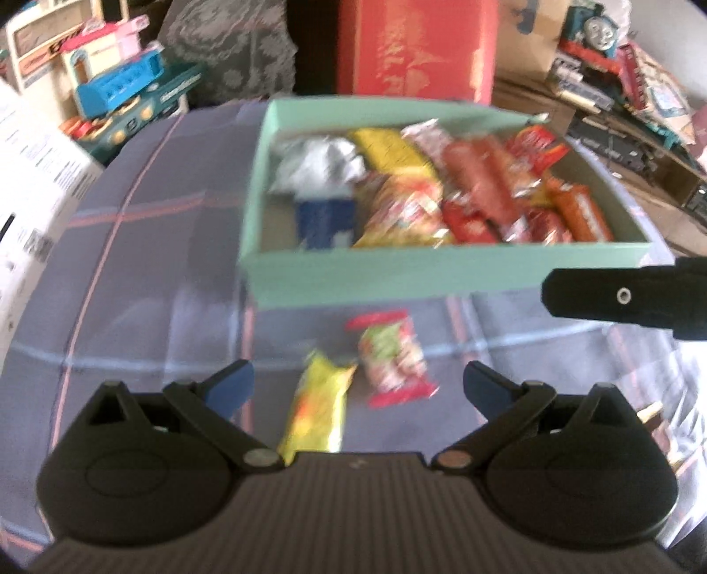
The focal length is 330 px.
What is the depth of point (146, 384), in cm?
18.9
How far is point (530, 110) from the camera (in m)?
0.686
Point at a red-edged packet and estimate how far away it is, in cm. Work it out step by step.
Pixel: (389, 347)
Endpoints: (364, 366), (421, 348)
Apparent size = √((421 - 364)² + (366 - 348)²) = 60 px
Actual size ≈ 3.9 cm
Depth = focal length · actual size / apparent size = 330 · 3.9 / 60 = 21.4 cm
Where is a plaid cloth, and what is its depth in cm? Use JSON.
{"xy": [138, 300], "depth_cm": 22.7}
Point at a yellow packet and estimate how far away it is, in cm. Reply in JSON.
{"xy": [315, 427], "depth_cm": 16.7}
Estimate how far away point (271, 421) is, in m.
0.187
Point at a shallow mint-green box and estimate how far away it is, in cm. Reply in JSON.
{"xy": [283, 276], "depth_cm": 20.2}
